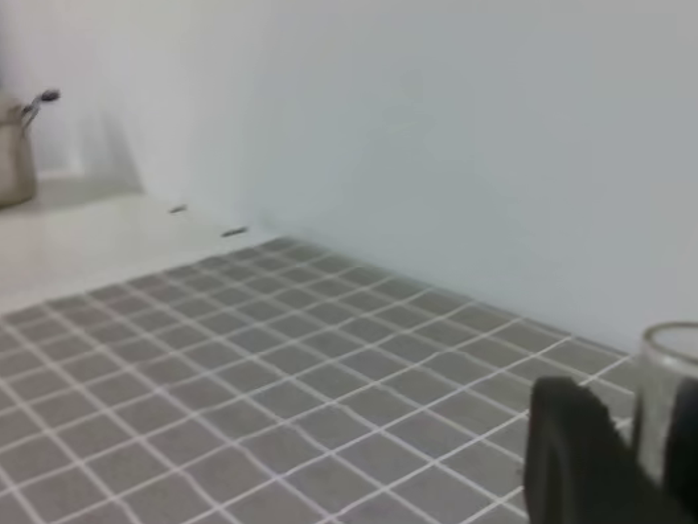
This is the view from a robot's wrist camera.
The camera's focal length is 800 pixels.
1. If you measured from the camera, would the point at column 56, row 404 or the point at column 169, row 461 be closer?
It's the point at column 169, row 461.
2. If you measured from the camera, would the point at column 0, row 31 or the point at column 229, row 487 be closer?
It's the point at column 229, row 487.
3. If you measured from the camera, would the point at column 242, row 295 or the point at column 331, row 398 be closer?
It's the point at column 331, row 398.
4. How far off is the point at column 238, row 68 from whoever took this picture in cm?
89.8cm.
5. how far the point at column 56, row 404 from the point at column 238, row 68
In cm, please.
That's roughly 47.9cm.
6. Estimate how far the point at column 242, row 295 lies from the point at column 0, row 31 in the physical scene. In cm, please.
~100.3cm
7. Report the point-to-point distance between the point at column 331, row 398 and the point at column 229, row 487. In cm, please.
11.5cm or so.
